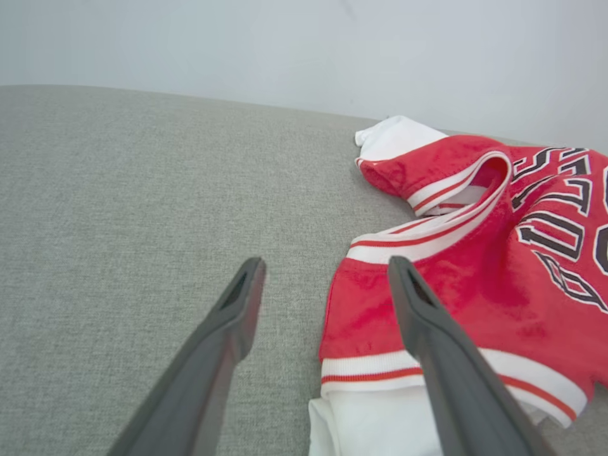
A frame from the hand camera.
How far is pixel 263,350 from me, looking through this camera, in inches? 6.0 inches
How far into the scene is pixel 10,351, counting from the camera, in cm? 13.8 centimeters
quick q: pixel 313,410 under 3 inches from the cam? no
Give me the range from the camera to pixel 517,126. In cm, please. 70.9 centimeters
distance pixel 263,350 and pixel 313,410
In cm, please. 3.5 centimeters
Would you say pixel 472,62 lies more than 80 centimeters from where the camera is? no
